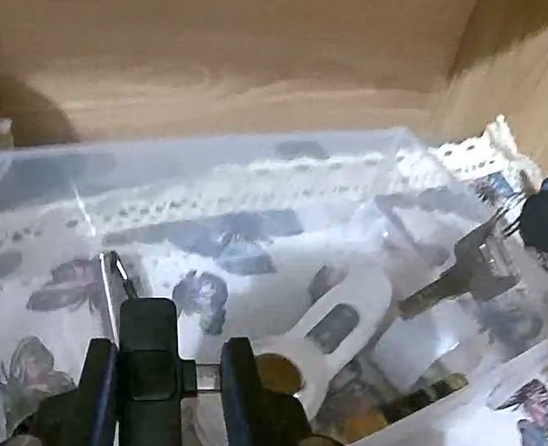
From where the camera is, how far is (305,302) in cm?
27.0

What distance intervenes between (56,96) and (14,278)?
13.2 centimetres

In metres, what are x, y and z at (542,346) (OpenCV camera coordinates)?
(0.120, 0.052, 0.191)

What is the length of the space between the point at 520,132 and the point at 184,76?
0.301 m

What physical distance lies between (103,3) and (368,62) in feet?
0.774

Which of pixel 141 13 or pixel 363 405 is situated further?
pixel 141 13

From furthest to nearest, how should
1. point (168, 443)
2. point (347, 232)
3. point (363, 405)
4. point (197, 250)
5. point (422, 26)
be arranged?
point (422, 26)
point (347, 232)
point (197, 250)
point (363, 405)
point (168, 443)

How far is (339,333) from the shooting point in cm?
23.4

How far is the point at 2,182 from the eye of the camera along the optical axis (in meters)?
0.194

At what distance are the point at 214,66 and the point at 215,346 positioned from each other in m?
0.204

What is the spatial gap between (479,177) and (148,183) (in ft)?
0.993

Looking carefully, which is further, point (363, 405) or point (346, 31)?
point (346, 31)

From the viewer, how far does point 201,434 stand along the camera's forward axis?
17.4 cm

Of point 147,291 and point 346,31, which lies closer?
point 147,291

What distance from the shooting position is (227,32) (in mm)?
328

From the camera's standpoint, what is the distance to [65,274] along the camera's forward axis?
234 mm

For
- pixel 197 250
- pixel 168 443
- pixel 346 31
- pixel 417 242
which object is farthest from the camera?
pixel 346 31

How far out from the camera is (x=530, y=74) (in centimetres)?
39.2

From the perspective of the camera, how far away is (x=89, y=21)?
27.1 cm

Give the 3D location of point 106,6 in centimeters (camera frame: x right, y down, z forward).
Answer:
(-9.7, -13.4, 27.1)

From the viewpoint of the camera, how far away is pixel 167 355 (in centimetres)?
11.9

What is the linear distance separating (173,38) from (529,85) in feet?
1.020

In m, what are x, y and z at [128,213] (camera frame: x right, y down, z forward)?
(-0.082, -0.005, 0.271)
